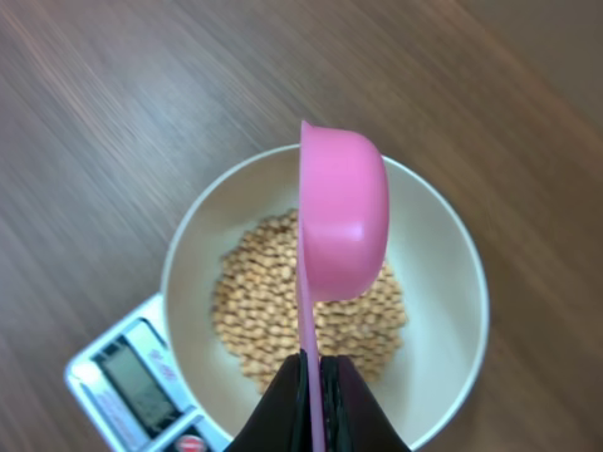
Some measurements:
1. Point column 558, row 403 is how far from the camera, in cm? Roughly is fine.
30
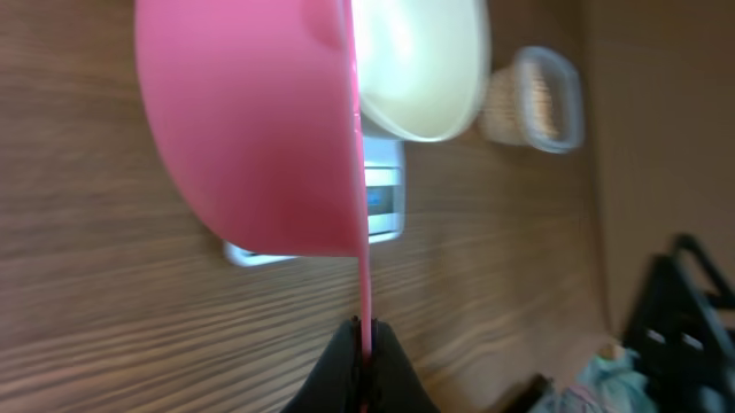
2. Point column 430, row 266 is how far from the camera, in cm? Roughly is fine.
38
